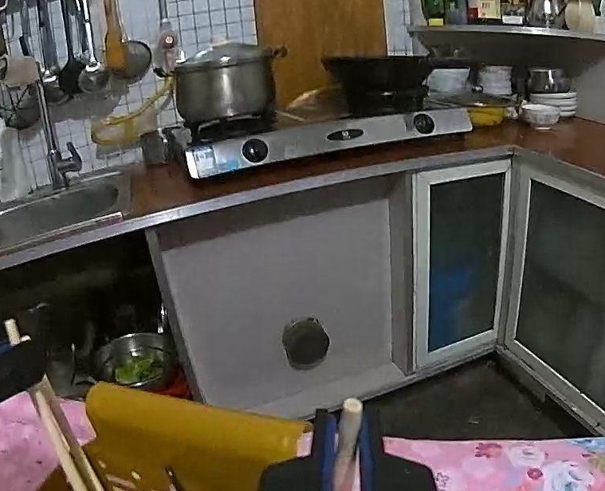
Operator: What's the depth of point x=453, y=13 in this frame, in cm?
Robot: About 146 centimetres
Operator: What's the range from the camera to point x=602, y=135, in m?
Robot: About 1.27 metres
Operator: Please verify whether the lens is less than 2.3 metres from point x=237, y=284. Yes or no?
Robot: Yes
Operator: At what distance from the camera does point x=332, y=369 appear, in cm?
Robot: About 132 centimetres
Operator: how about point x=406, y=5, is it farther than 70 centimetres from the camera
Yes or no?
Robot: Yes
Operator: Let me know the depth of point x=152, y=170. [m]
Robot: About 1.30 metres
